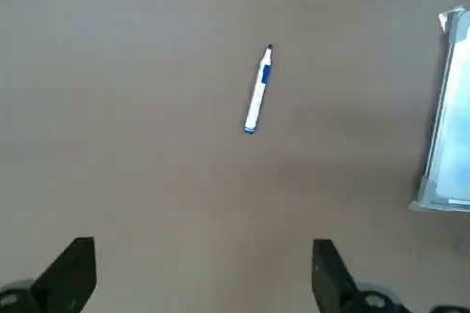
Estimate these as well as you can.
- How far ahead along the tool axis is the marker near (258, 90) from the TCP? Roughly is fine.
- That'd be 42 centimeters.
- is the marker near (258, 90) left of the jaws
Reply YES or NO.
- NO.
